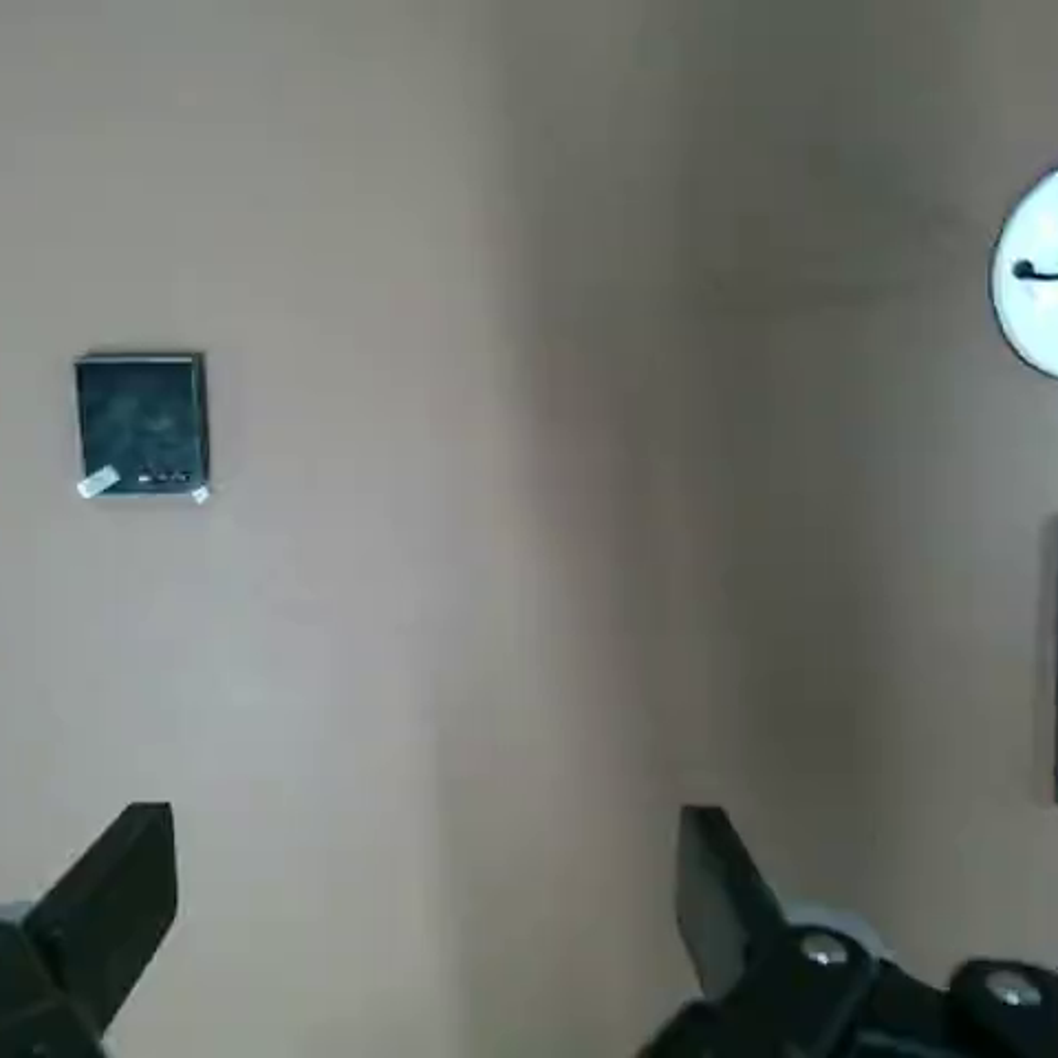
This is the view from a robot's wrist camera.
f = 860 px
Hooking the black switch and towing it leftward across the picture would take it which way, away from the centre or toward the centre?
Answer:
Away from the centre
Suppose two grippers wait at opposite side edges of the image. Which one, left or right, has the longer reach to the black switch?
Answer:
Right
